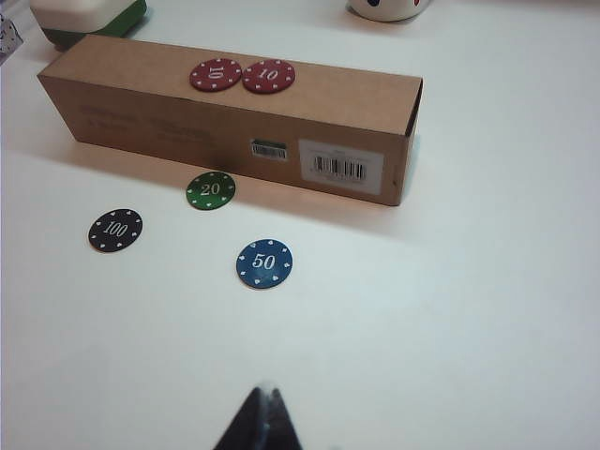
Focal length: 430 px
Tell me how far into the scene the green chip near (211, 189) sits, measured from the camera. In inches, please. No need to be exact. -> 13
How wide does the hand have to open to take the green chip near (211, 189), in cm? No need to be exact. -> 4
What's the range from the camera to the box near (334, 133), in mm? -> 280
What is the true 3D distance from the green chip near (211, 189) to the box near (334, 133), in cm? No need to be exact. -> 11
